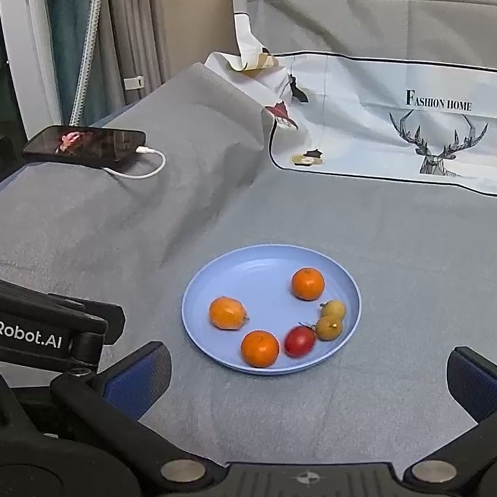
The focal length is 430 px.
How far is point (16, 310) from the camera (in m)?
0.108
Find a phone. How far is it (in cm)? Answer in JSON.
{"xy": [86, 146], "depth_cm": 45.9}
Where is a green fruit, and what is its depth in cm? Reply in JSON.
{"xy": [334, 308], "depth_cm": 46.0}
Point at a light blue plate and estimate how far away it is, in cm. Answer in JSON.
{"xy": [255, 275], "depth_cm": 52.4}
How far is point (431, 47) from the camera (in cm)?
70.4
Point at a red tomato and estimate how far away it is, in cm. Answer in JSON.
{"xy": [299, 342], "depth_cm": 42.2}
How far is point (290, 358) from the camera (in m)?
0.427
